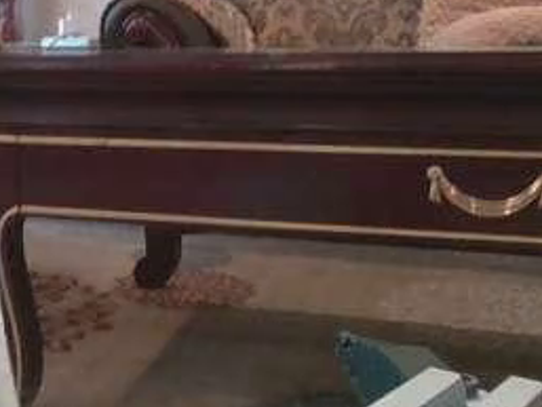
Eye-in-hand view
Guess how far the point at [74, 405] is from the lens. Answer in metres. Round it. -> 1.19 m
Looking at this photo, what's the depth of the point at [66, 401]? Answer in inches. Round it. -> 47 in
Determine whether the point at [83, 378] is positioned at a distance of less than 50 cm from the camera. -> No
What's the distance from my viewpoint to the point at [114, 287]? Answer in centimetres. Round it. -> 176 cm
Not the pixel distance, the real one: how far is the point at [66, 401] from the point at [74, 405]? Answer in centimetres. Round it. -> 2 cm
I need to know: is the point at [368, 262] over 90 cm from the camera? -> Yes
